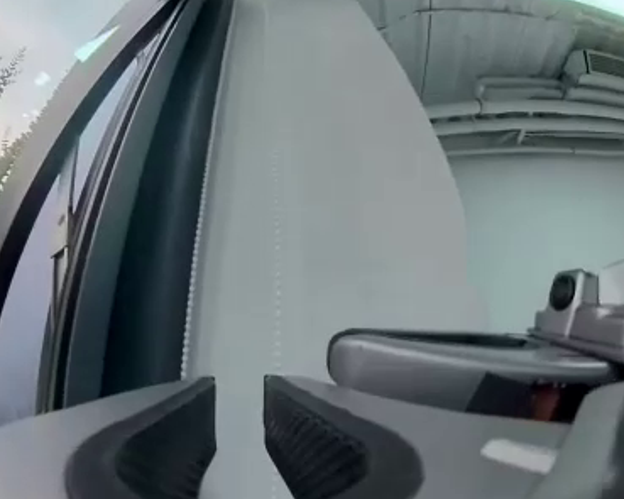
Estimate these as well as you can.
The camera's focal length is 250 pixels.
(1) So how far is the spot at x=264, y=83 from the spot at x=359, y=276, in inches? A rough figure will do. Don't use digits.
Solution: Ten inches.
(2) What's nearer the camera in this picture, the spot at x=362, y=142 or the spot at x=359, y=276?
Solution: The spot at x=359, y=276.
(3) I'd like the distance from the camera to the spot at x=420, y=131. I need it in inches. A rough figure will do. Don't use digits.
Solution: Nine inches.
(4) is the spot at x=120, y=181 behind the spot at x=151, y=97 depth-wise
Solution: No.
